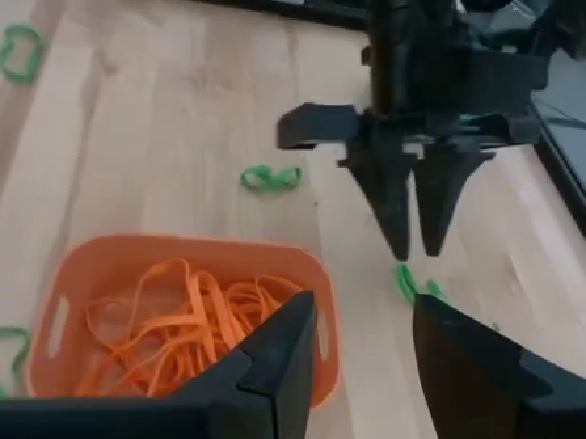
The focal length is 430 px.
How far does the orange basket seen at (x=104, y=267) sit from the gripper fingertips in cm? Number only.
20.4
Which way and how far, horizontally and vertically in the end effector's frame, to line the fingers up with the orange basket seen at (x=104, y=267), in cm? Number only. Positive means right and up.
(-14.4, -5.1)
